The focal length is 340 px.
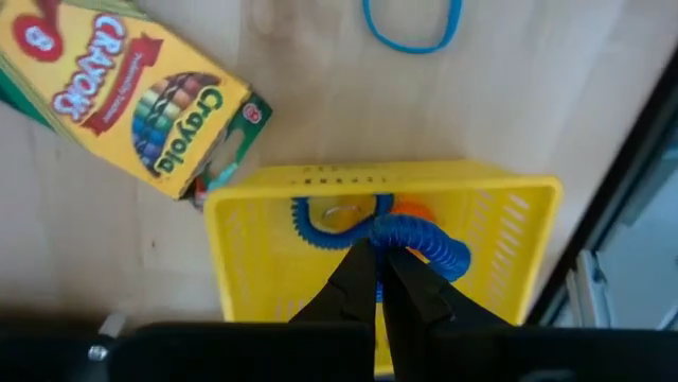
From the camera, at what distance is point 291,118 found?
17.8 centimetres

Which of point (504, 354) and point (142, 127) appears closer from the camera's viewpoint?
point (504, 354)

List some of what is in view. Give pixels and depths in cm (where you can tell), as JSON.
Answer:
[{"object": "Crayola box", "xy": [139, 96], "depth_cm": 15.5}, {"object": "yellow basket", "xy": [254, 264], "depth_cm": 18.0}, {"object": "blue coiled band", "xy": [430, 243]}]

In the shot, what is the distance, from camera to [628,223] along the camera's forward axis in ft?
0.766

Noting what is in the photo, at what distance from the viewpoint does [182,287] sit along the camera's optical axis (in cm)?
21.3

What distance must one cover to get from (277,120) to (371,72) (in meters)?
0.054

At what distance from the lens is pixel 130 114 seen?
0.517ft

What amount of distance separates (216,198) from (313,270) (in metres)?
0.102

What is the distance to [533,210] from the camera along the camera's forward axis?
162 millimetres

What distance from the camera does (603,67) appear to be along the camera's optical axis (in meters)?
0.189

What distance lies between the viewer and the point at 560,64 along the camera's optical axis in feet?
0.606

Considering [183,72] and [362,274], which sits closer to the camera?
[362,274]

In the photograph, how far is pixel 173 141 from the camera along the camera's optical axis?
0.166m

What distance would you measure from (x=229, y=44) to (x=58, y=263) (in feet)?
0.527

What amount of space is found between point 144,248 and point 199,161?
0.070 meters

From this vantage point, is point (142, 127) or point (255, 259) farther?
point (255, 259)

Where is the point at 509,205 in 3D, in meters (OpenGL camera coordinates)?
(0.085, -0.006, -0.174)

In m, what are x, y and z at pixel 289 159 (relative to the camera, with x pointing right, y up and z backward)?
(-0.029, 0.019, -0.187)
